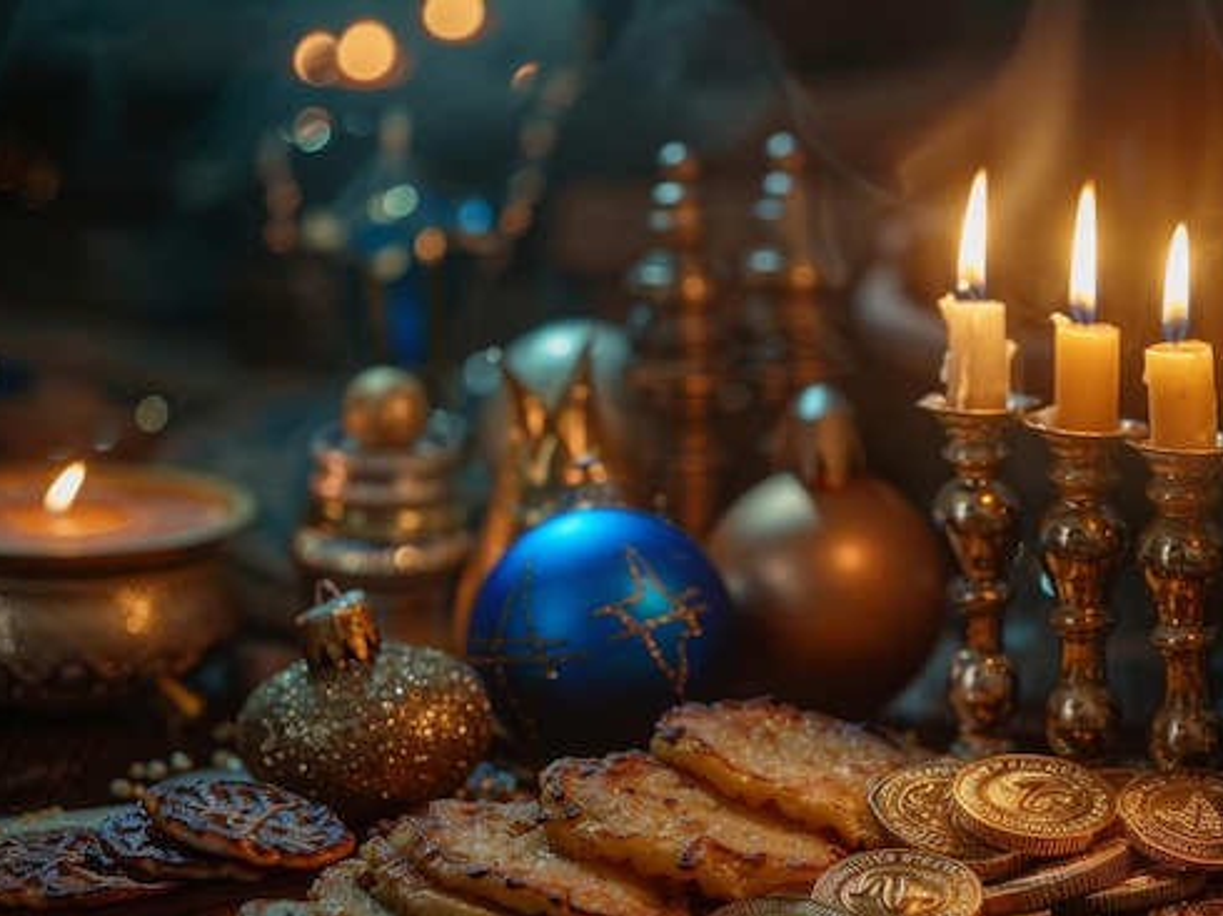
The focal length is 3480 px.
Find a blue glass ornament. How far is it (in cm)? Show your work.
Pixel: (597, 630)
Edges: (487, 692), (715, 567)
Size in the image = √((715 − 487)² + (692 − 567)²) = 260 px
Physical size ≈ 6.5 cm
Distance from the camera = focal length × physical size ÷ size in the image = 3480 × 6.5 ÷ 260 = 87.0 cm
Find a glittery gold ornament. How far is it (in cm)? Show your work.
Pixel: (365, 717)
Edges: (243, 705), (490, 732)
Size in the image = √((490 − 243)² + (732 − 705)²) = 248 px
Physical size ≈ 6.0 cm
Distance from the camera = focal length × physical size ÷ size in the image = 3480 × 6.0 ÷ 248 = 84.2 cm
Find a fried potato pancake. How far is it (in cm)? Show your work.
Pixel: (677, 827)
Edges: (542, 789), (829, 867)
Size in the image = √((829 − 542)² + (867 − 789)²) = 297 px
Physical size ≈ 6.7 cm
Distance from the camera = focal length × physical size ÷ size in the image = 3480 × 6.7 ÷ 297 = 78.5 cm
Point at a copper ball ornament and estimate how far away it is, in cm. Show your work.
Pixel: (829, 570)
Edges: (802, 393), (854, 717)
Size in the image = √((854 − 802)² + (717 − 393)²) = 328 px
Physical size ≈ 8.7 cm
Distance from the camera = focal length × physical size ÷ size in the image = 3480 × 8.7 ÷ 328 = 92.3 cm
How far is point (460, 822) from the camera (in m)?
0.79
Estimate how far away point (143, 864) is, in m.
0.79
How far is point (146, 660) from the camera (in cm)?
93.6
